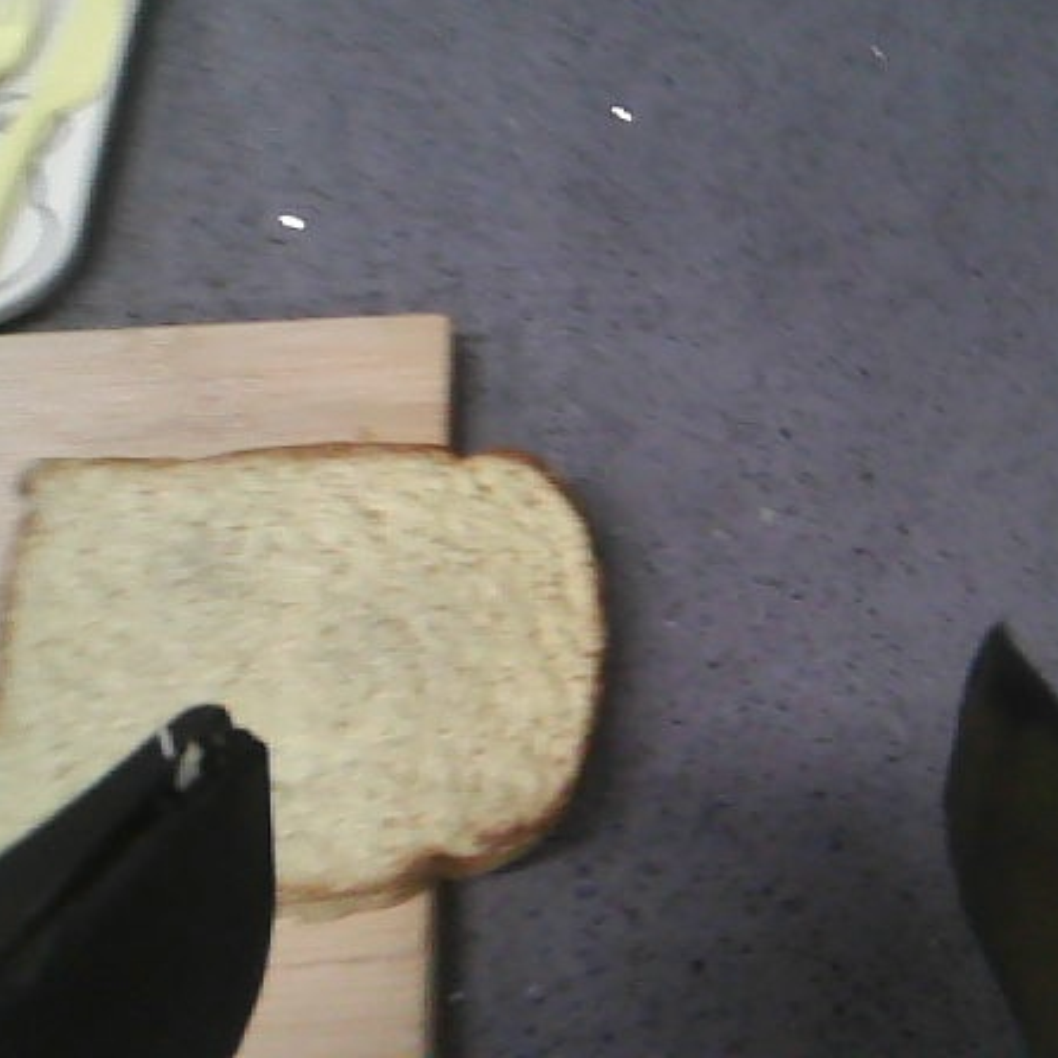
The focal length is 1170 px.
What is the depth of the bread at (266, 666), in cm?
29.0
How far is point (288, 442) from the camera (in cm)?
32.8
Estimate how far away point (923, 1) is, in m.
0.45
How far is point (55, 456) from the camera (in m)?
0.32
